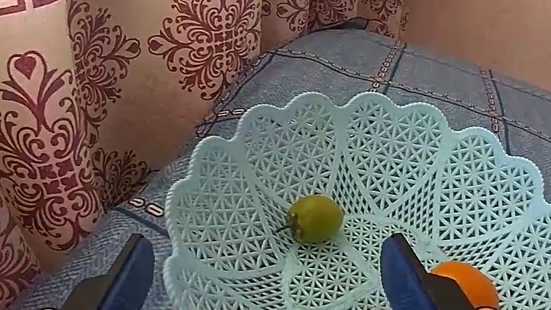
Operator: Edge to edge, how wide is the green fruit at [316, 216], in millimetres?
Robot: 30 millimeters
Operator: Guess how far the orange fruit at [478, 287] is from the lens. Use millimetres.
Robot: 159 millimeters
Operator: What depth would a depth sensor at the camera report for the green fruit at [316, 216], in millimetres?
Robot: 212 millimeters
